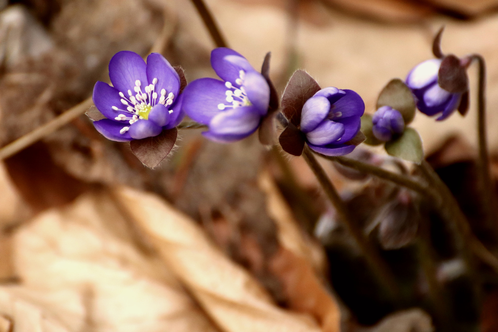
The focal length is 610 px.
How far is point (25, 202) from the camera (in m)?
0.22
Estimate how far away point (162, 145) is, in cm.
14.5
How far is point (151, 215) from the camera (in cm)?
21.5
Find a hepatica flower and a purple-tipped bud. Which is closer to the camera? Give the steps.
Hepatica flower: pixel (228, 98), depth ~ 14.6 cm
Purple-tipped bud: pixel (431, 90), depth ~ 17.3 cm
Comparison: 14.6 < 17.3
Closer: hepatica flower
